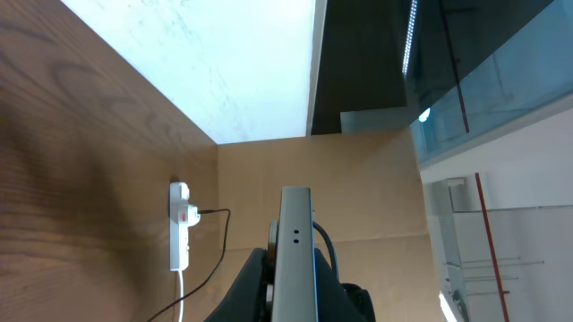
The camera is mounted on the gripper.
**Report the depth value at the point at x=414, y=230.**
About 40.7in

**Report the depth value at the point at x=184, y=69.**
About 23.6in

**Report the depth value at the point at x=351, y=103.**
About 36.8in

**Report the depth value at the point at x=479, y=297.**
About 109.5in

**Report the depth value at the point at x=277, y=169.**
About 44.5in

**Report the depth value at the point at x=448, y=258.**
About 123.5in

